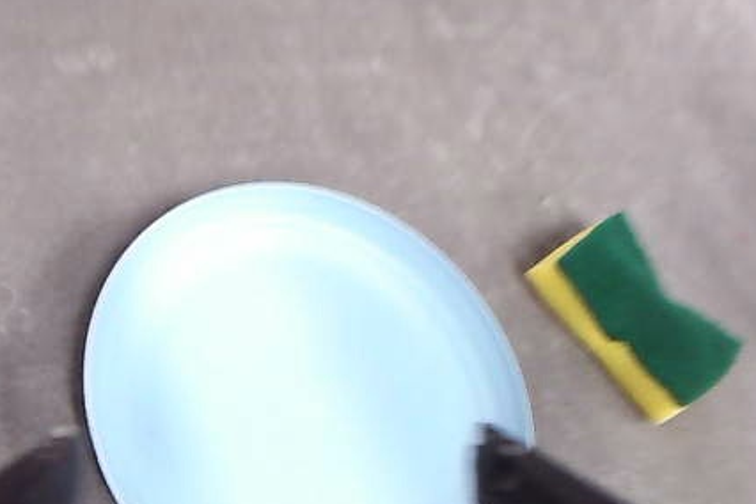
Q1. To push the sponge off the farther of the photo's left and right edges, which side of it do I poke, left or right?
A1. right

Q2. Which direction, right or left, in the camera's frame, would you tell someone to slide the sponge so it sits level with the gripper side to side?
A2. left

